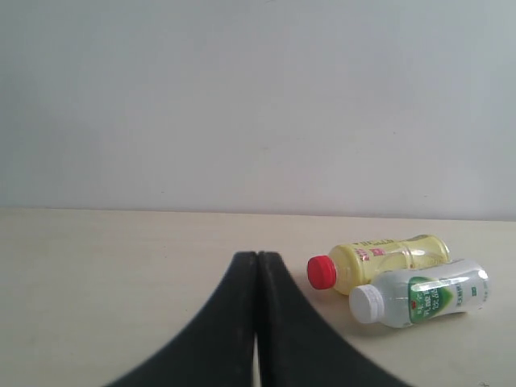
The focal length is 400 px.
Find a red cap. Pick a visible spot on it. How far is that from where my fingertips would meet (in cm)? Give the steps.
Where the fingertips would meet: pixel (261, 281), depth ≈ 12.0 cm
Red cap: pixel (321, 272), depth ≈ 49.1 cm
Ahead = object depth - fingertip depth = 49.1 - 12.0 = 37.1 cm
Right of the fingertips ≈ 7.8 cm
Down from the fingertips ≈ 8.7 cm
Total distance = √(ahead² + right² + down²) = √(37.1² + 7.8² + 8.7²) = 38.9 cm
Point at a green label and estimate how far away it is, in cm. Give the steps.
Pixel: (430, 296)
Edge pixels: (430, 279), (430, 317)
Size in the image = 317 - 279 = 38 px
Real size ≈ 4.2 cm
Distance = focal length · real size / size in the image = 400 · 4.2 / 38 = 44.2 cm
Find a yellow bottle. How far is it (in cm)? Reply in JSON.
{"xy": [350, 266], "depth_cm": 48.9}
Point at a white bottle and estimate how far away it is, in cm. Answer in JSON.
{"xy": [400, 298], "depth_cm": 43.6}
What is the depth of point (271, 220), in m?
0.70
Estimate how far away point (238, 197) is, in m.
0.72
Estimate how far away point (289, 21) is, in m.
0.62
